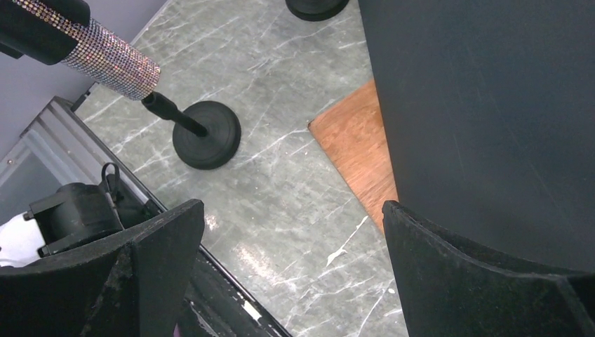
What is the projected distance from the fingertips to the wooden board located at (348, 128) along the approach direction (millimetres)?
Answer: About 242 mm
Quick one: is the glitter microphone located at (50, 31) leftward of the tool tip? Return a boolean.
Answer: True
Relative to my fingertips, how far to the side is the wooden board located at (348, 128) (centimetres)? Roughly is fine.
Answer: Right 7 cm
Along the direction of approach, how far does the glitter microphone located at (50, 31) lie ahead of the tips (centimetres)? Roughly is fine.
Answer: About 10 cm
